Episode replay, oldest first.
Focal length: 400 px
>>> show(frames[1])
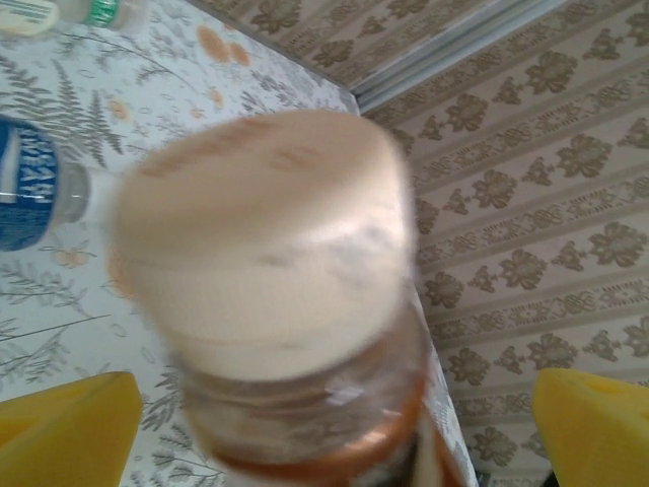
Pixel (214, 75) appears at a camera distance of 39.7 cm.
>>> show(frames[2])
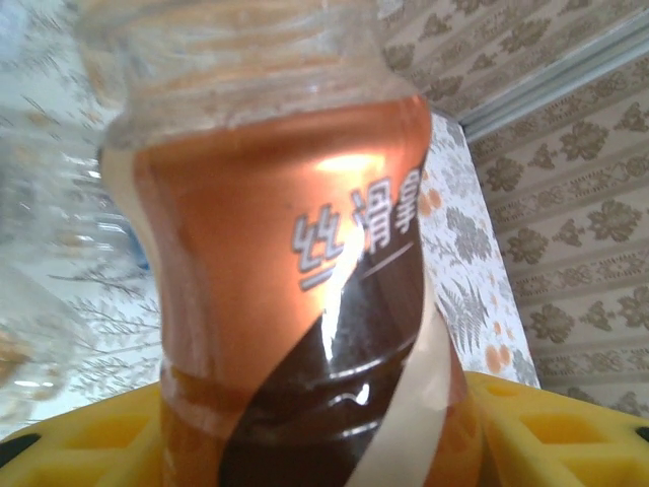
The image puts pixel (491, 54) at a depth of 59.3 cm.
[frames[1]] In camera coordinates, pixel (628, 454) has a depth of 6.6 cm.
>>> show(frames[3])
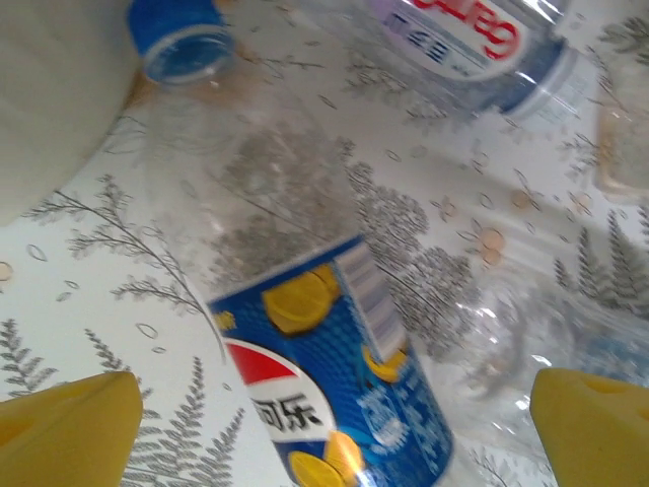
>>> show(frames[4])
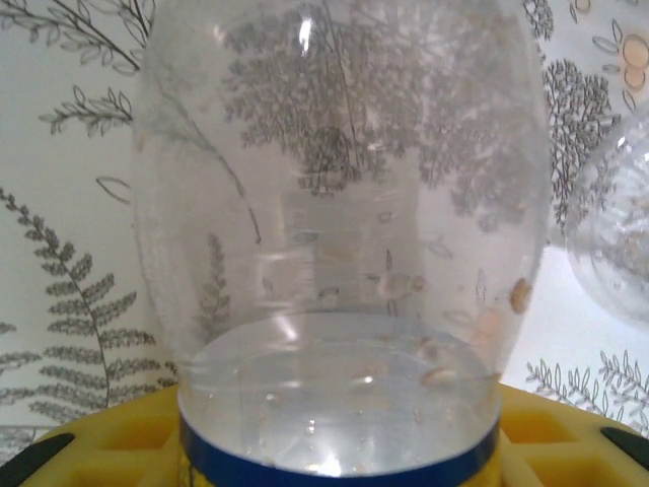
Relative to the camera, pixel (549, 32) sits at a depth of 11.4 cm.
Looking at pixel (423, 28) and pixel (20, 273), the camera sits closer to pixel (20, 273).
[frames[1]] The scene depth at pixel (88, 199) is 20.7 cm.
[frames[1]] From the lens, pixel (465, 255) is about 68.5 cm away.
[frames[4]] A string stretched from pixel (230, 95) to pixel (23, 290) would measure 6.2 cm.
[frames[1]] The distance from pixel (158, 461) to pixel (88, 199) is 16.0 cm.
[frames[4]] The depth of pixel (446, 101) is 10.6 cm.
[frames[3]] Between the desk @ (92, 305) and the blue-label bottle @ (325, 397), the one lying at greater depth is the desk.
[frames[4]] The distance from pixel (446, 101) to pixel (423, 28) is 2.0 cm.
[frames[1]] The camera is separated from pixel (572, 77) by 59.1 cm.
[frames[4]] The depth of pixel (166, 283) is 9.0 cm.
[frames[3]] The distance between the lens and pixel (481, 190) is 18.2 cm.
